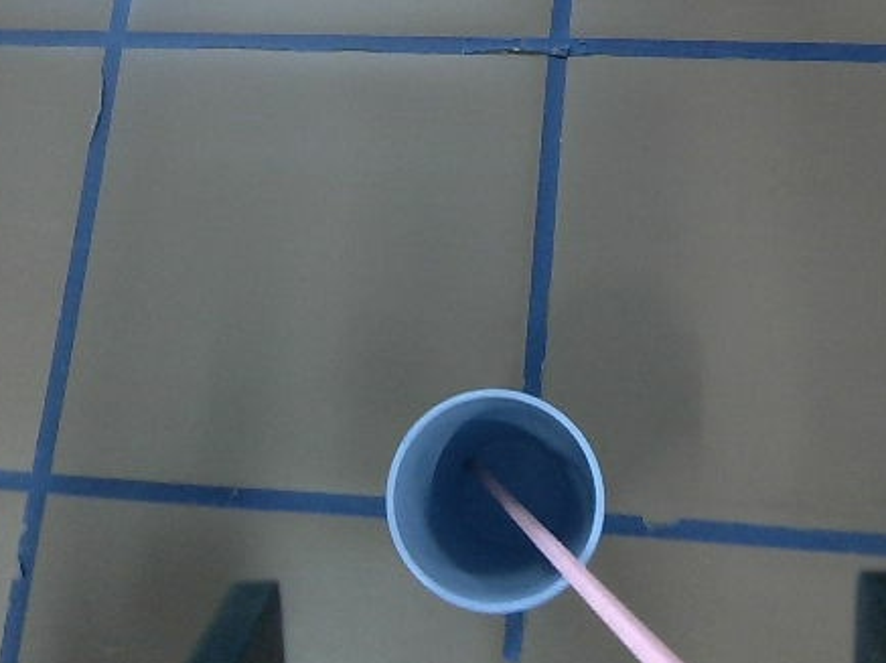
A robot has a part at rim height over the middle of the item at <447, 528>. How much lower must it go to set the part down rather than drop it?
0.10 meters
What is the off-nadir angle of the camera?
12°
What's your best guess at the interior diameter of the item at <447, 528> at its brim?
0.07 meters
